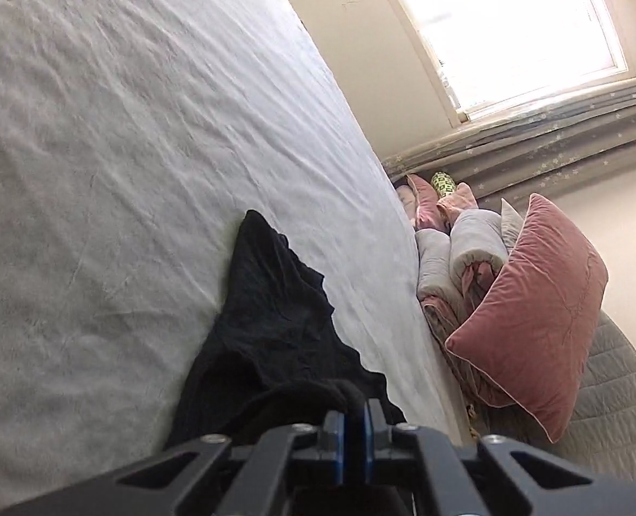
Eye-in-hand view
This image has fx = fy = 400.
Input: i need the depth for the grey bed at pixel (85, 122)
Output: roughly 7.9 inches
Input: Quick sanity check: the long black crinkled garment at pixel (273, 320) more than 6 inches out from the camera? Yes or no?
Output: yes
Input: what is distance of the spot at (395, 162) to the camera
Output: roughly 91.6 inches
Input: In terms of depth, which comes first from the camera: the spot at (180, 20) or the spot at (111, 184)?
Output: the spot at (111, 184)
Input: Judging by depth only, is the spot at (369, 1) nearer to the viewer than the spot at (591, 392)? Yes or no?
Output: no
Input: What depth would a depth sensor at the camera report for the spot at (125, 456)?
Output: roughly 5.6 inches
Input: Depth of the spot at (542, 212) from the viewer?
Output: roughly 43.0 inches
